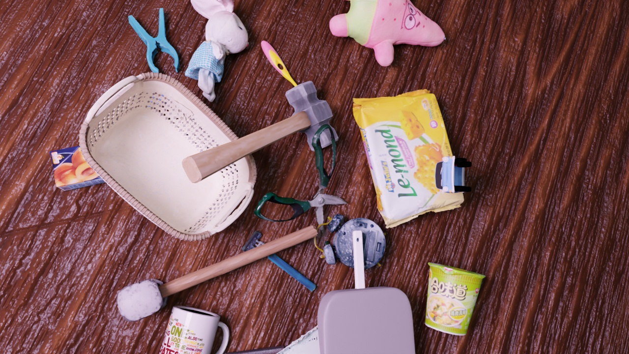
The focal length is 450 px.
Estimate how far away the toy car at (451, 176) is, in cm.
73.8
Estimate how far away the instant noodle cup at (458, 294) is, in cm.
79.2
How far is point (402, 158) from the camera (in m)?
0.800
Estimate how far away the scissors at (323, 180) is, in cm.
75.6
